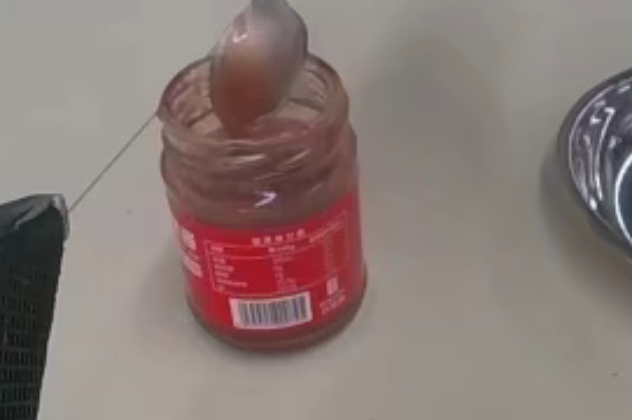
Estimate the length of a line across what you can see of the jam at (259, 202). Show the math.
Physical span ≈ 5.3 cm
Endpoints: (171, 209), (357, 195)
Span in the image = √((357 - 171)² + (209 - 195)²) = 187 px
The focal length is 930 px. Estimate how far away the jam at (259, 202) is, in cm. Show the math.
Depth = focal length · physical span / span in the image = 930 · 5.3 / 187 = 26.4 cm
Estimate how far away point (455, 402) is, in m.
0.262
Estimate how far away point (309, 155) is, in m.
0.247
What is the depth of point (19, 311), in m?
0.085
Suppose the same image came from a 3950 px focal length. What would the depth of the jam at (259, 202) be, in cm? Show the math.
Depth = focal length · physical span / span in the image = 3950 · 5.3 / 187 = 112.0 cm
